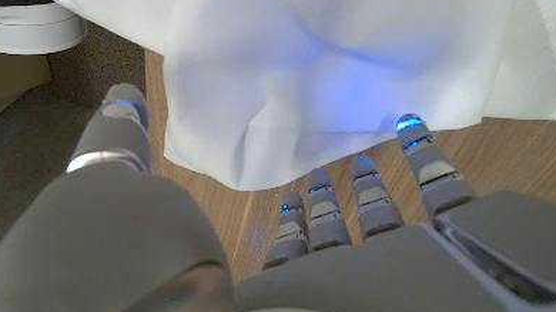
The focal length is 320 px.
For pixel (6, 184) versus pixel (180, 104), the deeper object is pixel (6, 184).
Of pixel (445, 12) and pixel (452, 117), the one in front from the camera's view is pixel (445, 12).
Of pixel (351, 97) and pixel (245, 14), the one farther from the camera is pixel (351, 97).
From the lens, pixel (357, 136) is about 24.3cm away.
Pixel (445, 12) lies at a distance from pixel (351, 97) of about 6.5cm.
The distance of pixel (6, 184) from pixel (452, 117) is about 121.1cm.
